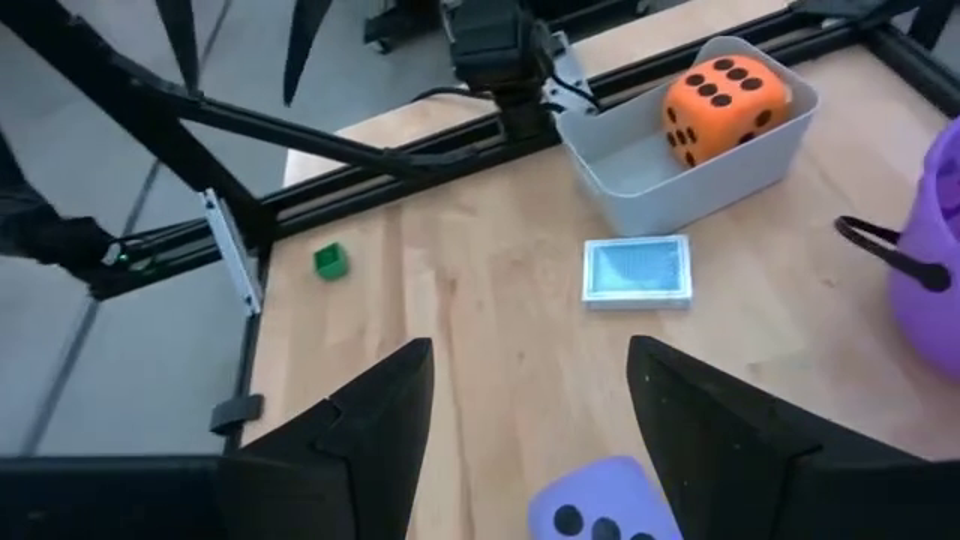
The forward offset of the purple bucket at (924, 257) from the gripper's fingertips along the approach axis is 0.163 meters.
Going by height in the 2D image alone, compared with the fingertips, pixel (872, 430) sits lower.
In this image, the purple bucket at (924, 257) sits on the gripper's right.
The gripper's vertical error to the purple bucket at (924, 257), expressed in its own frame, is 0.032 meters down.
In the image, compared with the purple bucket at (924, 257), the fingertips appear lower.
